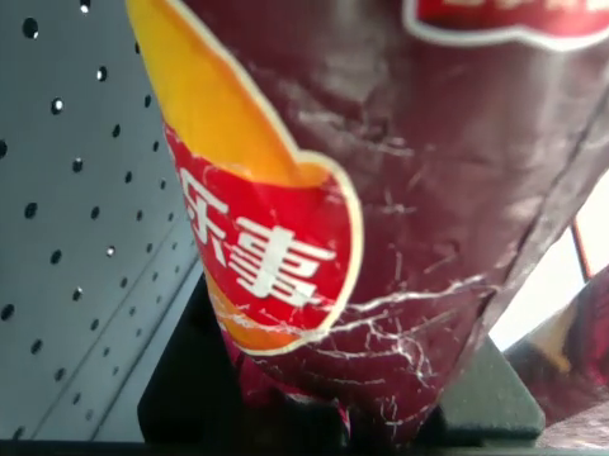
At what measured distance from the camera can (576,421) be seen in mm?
169

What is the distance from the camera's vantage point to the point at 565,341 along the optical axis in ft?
0.574

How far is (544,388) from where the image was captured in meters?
0.179

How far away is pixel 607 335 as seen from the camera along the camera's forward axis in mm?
158

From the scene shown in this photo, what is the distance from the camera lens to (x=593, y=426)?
16.7cm

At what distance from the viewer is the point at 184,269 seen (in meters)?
0.279

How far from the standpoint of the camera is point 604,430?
16.5cm

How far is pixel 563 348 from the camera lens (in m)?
0.174

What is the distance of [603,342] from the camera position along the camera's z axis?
0.518 feet
